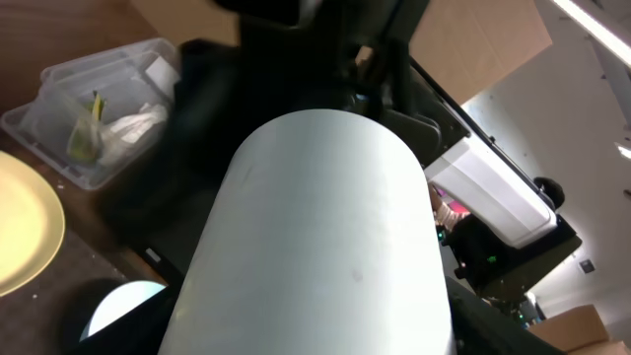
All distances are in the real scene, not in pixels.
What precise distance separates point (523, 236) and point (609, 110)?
3737 mm

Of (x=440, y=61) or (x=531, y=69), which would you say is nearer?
(x=440, y=61)

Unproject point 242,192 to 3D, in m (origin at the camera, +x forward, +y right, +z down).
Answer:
(0.083, -0.020, 0.004)

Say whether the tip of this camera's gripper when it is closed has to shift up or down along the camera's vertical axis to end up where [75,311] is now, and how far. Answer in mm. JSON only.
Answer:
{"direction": "down", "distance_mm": 116}

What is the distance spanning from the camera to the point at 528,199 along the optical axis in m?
0.29

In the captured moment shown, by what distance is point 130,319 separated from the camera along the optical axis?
0.07 meters

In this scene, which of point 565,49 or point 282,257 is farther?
point 565,49

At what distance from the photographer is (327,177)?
79 millimetres

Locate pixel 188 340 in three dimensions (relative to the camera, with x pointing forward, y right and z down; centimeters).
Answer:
(6.1, -2.5, 3.1)

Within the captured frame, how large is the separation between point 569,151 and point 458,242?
3.70m

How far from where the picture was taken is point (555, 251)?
31.6cm

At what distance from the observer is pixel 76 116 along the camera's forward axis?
38.8cm

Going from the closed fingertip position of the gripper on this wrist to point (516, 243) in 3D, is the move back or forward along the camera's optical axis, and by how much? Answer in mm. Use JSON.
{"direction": "forward", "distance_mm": 232}

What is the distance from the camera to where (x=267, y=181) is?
8.1 centimetres

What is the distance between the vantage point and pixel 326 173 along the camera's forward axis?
0.262ft

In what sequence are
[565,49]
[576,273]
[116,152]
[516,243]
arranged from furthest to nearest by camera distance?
1. [576,273]
2. [565,49]
3. [116,152]
4. [516,243]

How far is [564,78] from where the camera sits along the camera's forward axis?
9.733ft

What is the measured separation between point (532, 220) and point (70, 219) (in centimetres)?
53.4

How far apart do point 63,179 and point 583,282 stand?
4819 millimetres

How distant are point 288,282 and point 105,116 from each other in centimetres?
59.7

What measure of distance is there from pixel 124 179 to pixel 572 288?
474.5cm

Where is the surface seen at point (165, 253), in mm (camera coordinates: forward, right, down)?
(453, -217, 108)

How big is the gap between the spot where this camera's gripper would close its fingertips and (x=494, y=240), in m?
0.32

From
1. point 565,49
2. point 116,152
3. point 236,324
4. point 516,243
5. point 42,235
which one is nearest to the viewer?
point 236,324

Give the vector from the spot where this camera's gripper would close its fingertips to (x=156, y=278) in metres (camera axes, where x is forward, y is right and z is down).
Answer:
(0.356, -0.228, 0.109)

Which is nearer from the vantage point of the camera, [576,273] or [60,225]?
[60,225]

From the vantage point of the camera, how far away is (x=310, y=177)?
0.08m
